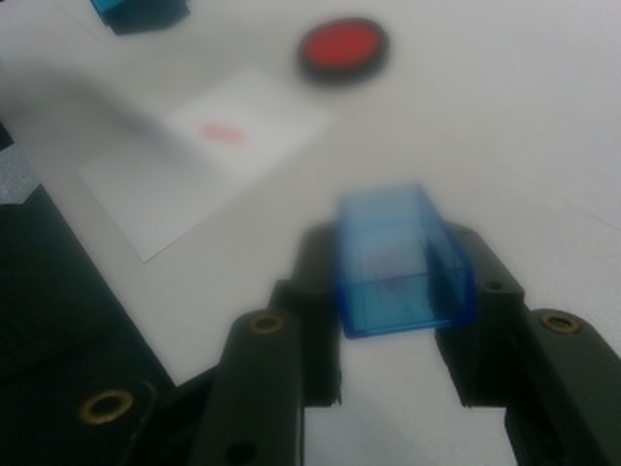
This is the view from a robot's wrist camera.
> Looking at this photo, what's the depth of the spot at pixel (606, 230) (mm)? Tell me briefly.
Somewhere near 195 millimetres.
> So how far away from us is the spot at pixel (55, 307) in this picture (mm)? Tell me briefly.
It's 239 millimetres away.
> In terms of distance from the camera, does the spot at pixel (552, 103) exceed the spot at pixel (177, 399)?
yes
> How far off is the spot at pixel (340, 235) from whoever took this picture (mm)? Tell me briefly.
The depth is 106 millimetres.
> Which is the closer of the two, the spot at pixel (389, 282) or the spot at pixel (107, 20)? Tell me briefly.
The spot at pixel (389, 282) is nearer.
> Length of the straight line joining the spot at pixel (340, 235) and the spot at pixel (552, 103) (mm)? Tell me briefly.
Approximately 219 millimetres.
